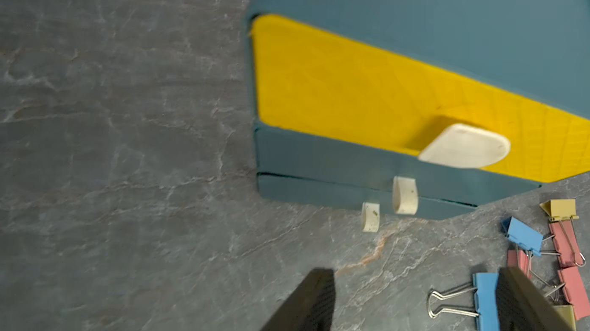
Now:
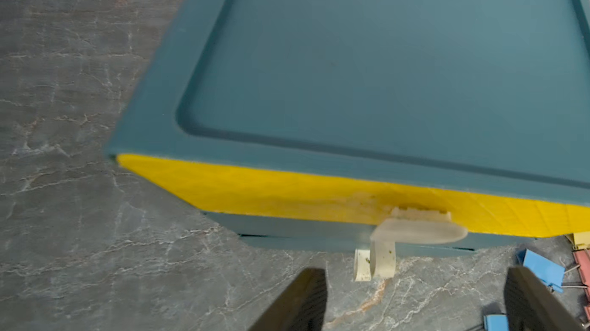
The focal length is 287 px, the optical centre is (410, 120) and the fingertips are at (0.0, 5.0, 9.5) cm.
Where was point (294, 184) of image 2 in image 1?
[383, 80]
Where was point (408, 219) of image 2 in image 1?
[469, 130]
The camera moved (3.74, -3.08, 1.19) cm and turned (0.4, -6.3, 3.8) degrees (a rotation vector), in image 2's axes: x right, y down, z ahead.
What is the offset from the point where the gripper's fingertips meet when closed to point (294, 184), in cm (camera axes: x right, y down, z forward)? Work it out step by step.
In image 1: (383, 80)
Lens distortion: small
Corrected for the turn = (383, 80) rotated by (-0.4, 6.3, -3.8) degrees = (412, 83)
Parallax in x = 412 - 294 = 118 px
Pixels from centre = 412 - 410 = 2 px
Depth = (focal length * move right - pixels from centre * move ahead) / parallax = (287 * 3.74 - 2 * 1.19) / 118 = (1073.38 - 2.38) / 118 = 1071 / 118 = 9.1 cm
Right of the camera = (x - centre x) * depth / focal length = (294 - 410) * 9.1 / 287 = -3.7 cm
Down from the camera = (y - centre y) * depth / focal length = (184 - 120) * 9.1 / 287 = 2.0 cm
Offset = (right, down, depth) - fingertips = (-3.7, 2.0, 9.1) - (0.0, 5.0, 9.5) = (-3.7, -3.0, -0.4) cm
Between the fingers? no
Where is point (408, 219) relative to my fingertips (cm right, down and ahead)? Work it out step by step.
In image 1: (469, 130)
Lens distortion: small
Corrected for the turn = (469, 130) rotated by (-0.4, 6.3, -3.8) degrees = (503, 127)
Parallax in x = 503 - 408 = 95 px
Pixels from centre = 503 - 410 = 93 px
Depth = (focal length * move right - pixels from centre * move ahead) / parallax = (287 * 3.74 - 93 * 1.19) / 95 = (1073.38 - 110.67) / 95 = 962.71 / 95 = 10.1 cm
Right of the camera: about -0.1 cm
Down from the camera: about 3.3 cm
Offset = (right, down, depth) - fingertips = (-0.1, 3.3, 10.1) - (0.0, 5.0, 9.5) = (-0.1, -1.7, 0.6) cm
Between the fingers? maybe
